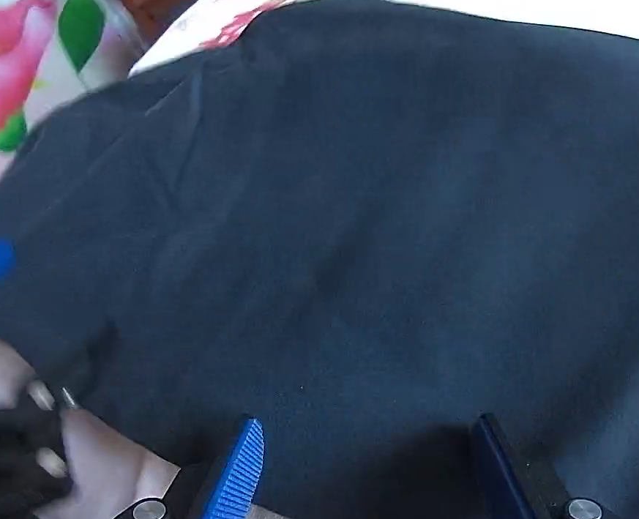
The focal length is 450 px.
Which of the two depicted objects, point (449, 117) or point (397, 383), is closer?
point (397, 383)

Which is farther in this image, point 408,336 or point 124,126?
point 124,126

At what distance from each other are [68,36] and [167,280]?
4.533ft

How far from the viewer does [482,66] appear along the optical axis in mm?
177

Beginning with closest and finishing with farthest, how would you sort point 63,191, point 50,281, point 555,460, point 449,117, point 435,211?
point 555,460, point 435,211, point 449,117, point 50,281, point 63,191

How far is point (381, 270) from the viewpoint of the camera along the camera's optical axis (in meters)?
0.147

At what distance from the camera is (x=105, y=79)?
1.284m

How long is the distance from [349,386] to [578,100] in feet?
0.473

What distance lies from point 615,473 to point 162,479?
0.150 metres

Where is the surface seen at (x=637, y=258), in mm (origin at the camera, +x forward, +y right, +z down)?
(116, 99, -3)

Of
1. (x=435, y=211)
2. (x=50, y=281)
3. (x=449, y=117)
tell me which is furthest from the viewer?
(x=50, y=281)

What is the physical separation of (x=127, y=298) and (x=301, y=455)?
0.105 metres

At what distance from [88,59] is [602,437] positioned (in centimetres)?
154.7

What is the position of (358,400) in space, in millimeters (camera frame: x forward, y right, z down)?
(127, 11, 41)

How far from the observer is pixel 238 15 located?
0.388 metres

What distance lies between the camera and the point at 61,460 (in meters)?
0.145

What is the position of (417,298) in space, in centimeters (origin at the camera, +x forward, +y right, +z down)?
(13.7, 3.0, 1.2)

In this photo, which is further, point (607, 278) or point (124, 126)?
point (124, 126)

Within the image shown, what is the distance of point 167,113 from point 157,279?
10.5cm

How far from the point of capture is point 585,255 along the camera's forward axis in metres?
0.125

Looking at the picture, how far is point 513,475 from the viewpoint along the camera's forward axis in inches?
3.13

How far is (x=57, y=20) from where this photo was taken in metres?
1.067

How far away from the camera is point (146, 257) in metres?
0.189
